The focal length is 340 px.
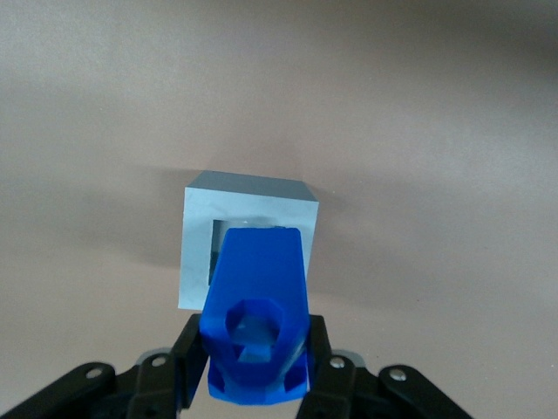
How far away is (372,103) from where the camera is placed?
0.29 meters

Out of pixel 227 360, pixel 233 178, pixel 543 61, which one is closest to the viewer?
pixel 227 360

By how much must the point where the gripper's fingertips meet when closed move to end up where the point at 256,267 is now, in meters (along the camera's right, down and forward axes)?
(-0.003, -0.025, 0.009)

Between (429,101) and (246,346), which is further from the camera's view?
(429,101)

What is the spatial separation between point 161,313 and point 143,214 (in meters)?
0.10

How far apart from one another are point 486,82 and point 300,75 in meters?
0.17

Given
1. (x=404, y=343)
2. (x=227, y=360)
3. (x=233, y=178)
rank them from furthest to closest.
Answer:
(x=404, y=343), (x=233, y=178), (x=227, y=360)

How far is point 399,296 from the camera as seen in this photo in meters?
0.34

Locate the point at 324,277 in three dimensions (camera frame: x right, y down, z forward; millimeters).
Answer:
(41, 66, 331)

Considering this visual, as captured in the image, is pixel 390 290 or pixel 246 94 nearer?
pixel 246 94

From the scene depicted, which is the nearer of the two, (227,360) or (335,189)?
(227,360)

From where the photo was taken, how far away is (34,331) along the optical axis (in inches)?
12.64

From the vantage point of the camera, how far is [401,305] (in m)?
0.35

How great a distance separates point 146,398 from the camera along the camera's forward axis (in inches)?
3.28

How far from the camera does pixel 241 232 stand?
196 mm

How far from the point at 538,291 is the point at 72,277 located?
0.47 metres

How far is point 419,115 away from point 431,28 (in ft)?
0.23

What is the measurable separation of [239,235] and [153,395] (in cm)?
11.5

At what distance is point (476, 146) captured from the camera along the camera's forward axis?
31.1cm

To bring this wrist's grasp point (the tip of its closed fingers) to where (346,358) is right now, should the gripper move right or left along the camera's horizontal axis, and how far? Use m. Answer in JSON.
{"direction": "right", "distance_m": 0.030}

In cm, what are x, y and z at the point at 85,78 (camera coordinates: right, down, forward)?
(-16.1, -10.7, 27.0)

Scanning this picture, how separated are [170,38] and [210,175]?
0.11 meters

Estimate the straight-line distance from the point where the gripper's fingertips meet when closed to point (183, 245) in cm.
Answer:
10.0

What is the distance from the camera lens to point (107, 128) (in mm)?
281

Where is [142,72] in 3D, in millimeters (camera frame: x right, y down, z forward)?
(-115, -113, 272)

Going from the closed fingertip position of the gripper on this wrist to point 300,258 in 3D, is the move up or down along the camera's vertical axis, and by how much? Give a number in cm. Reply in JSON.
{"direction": "up", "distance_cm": 2.8}

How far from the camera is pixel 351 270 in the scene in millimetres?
332
